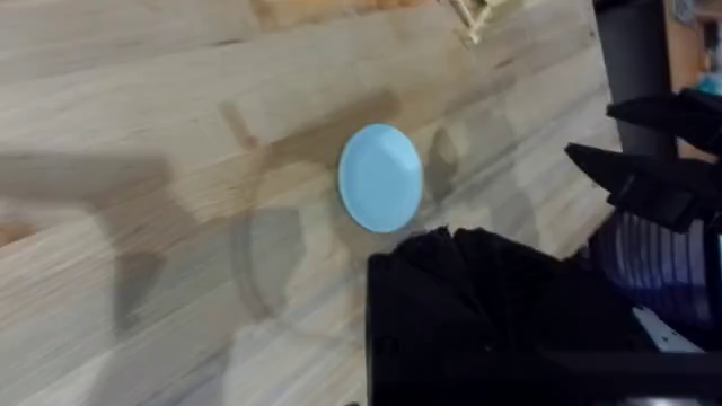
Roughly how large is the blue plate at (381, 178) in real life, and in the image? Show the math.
Real span ≈ 11.5 cm
Opposite edges: (380, 124), (380, 232)
Span in the image = 232 − 124 = 108 px
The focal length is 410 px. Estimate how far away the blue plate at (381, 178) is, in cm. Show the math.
Distance from the camera = focal length × real span ÷ span in the image = 410 × 11.5 ÷ 108 = 43.7 cm
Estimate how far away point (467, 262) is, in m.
0.169
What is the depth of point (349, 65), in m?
0.422
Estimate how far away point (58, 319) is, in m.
0.269
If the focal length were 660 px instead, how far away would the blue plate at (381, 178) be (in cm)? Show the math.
Distance from the camera = focal length × real span ÷ span in the image = 660 × 11.5 ÷ 108 = 70.3 cm
